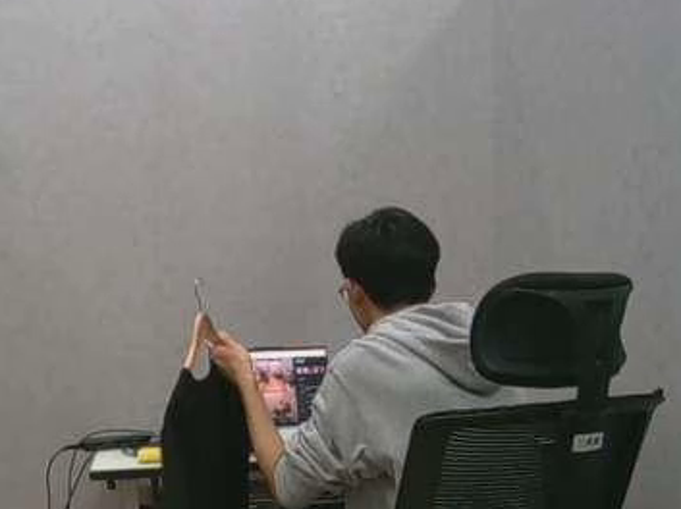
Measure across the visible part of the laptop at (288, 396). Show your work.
Actual span: about 21.9 cm
Endpoints: (288, 349), (288, 425)
Apparent span = 425 - 349 = 76 px
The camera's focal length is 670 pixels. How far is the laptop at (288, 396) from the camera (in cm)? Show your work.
Distance from the camera = focal length * actual span / apparent span = 670 * 21.9 / 76 = 193.1 cm
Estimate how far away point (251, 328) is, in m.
2.099
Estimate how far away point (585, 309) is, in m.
0.894
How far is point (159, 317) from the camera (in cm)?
205.3
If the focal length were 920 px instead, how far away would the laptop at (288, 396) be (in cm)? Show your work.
Distance from the camera = focal length * actual span / apparent span = 920 * 21.9 / 76 = 265.1 cm
